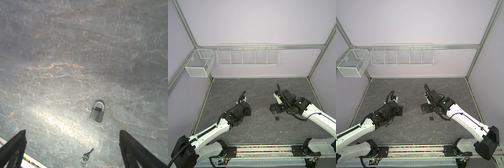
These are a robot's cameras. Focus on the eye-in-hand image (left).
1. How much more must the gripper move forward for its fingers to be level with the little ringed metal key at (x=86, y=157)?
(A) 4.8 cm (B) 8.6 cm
(B)
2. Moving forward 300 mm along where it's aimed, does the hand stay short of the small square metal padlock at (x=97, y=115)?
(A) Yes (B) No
(B)
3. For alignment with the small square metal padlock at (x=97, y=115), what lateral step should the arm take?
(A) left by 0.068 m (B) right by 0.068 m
(B)
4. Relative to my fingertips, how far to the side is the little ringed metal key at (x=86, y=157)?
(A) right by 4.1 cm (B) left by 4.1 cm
(A)
